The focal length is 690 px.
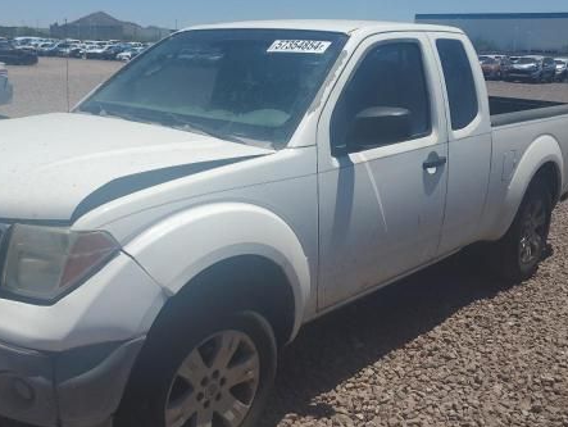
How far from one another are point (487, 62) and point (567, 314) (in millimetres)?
40054

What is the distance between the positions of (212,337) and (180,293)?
303 mm

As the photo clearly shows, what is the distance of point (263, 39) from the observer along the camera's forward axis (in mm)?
3971

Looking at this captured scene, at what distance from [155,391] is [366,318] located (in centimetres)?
249

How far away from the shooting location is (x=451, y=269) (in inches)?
238

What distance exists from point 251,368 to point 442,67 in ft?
7.87

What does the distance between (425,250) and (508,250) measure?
56.1 inches

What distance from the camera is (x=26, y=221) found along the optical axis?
2457 mm

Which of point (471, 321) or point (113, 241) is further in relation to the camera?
point (471, 321)

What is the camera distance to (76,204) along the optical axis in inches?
96.8

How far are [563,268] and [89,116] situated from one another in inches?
170

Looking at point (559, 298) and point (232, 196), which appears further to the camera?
point (559, 298)

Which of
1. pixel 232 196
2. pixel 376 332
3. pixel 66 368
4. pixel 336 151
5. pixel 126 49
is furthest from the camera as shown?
pixel 126 49

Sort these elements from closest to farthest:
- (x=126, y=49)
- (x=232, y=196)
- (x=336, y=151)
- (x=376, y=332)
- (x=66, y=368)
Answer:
1. (x=66, y=368)
2. (x=232, y=196)
3. (x=336, y=151)
4. (x=376, y=332)
5. (x=126, y=49)

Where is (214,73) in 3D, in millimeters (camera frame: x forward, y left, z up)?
(3945, 393, 790)

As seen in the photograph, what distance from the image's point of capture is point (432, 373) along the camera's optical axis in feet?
13.3

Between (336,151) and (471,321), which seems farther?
(471,321)

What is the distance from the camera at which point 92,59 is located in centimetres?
5416

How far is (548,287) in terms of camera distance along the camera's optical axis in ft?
18.4

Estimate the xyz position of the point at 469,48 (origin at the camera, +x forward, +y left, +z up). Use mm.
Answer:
(4867, -1273, 1132)

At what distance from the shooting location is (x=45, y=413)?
7.76ft

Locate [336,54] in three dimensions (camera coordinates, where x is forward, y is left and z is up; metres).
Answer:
(3.64, -0.27, 0.82)

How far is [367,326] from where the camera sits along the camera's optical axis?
472 centimetres
